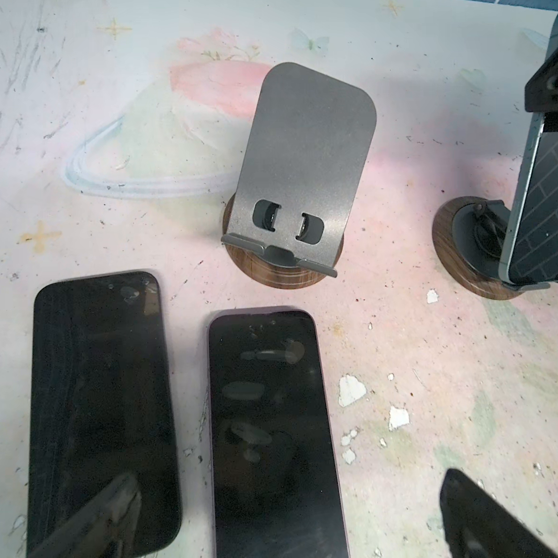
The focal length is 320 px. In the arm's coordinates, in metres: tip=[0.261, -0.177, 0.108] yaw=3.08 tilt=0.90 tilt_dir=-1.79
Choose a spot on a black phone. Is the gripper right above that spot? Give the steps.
Black phone: pixel (279, 515)
Spot straight below the gripper: (252, 470)
Gap right in the image ≈ 0.015 m
Gap up in the image ≈ -0.022 m
Image right, in the arm's axes = (cos(yaw), sin(yaw)) = (cos(3.08), sin(3.08)) = (-0.998, 0.062)
Image up, in the arm's axes = (-sin(yaw), cos(yaw)) = (-0.062, -0.998)
Move = gap right × image right + gap up × image up = 0.015 × (-0.998, 0.062) + (-0.022) × (-0.062, -0.998) = (-0.014, 0.023) m
New position = tip + move = (0.261, -0.177) + (-0.014, 0.023) = (0.247, -0.154) m
Distance to move = √((-0.014)² + 0.023²) = 0.027 m
Lined up (within 0.02 m)? 0.027 ≥ 0.02, so no
